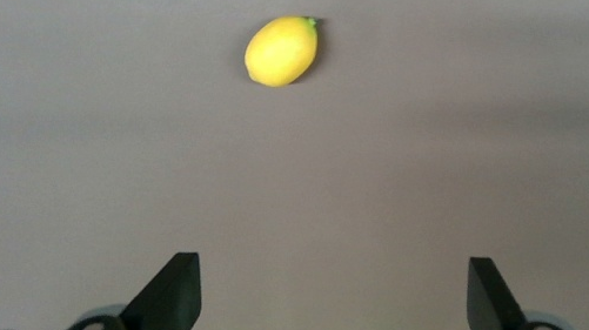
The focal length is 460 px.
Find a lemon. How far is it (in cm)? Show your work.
Location: (280, 54)
Edges: (246, 51), (315, 51)
Size in the image = 315 − 246 = 69 px
True size ≈ 7.2 cm
Distance = focal length × true size ÷ size in the image = 460 × 7.2 ÷ 69 = 48.0 cm
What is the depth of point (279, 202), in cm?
57.1
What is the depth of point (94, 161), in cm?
56.3
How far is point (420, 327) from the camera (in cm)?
60.9
